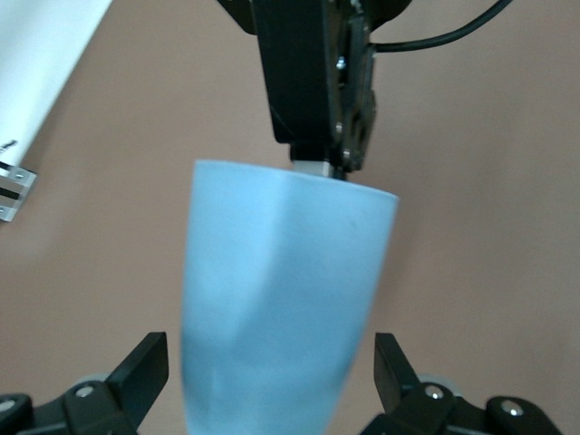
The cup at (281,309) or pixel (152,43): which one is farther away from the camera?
pixel (152,43)

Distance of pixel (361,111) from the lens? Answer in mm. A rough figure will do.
about 222 millimeters

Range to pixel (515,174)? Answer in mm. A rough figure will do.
about 531 millimeters

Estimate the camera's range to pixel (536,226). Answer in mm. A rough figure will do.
about 517 millimeters

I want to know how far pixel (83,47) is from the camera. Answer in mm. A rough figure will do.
about 566 millimeters

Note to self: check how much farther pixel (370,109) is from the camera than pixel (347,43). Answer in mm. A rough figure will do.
about 44 millimeters

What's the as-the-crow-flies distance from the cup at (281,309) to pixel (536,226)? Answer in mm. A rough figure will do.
about 506 millimeters

